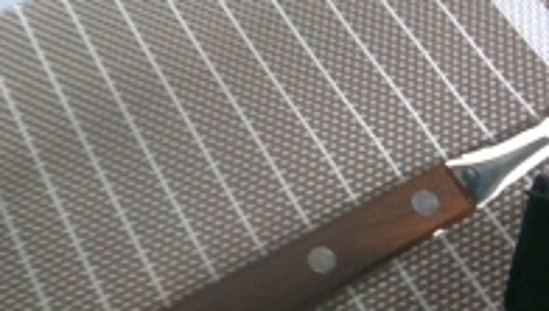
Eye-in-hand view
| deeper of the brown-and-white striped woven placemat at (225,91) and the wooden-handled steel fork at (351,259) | brown-and-white striped woven placemat |
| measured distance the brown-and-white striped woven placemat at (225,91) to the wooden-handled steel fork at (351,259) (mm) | 53 |
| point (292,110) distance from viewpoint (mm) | 158 |
